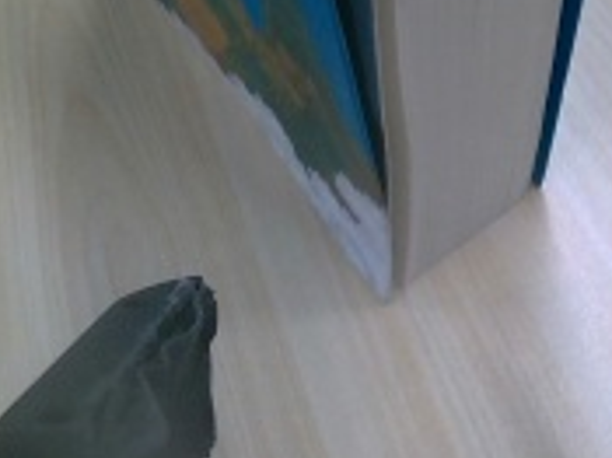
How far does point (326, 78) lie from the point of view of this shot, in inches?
5.7in

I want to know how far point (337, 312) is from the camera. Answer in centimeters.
19.4cm

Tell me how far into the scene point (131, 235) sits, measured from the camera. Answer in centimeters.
22.0cm

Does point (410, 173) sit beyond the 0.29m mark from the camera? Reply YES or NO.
NO

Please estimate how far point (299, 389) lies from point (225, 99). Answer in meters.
0.093m

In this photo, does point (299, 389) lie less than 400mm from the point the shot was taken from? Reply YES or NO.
YES

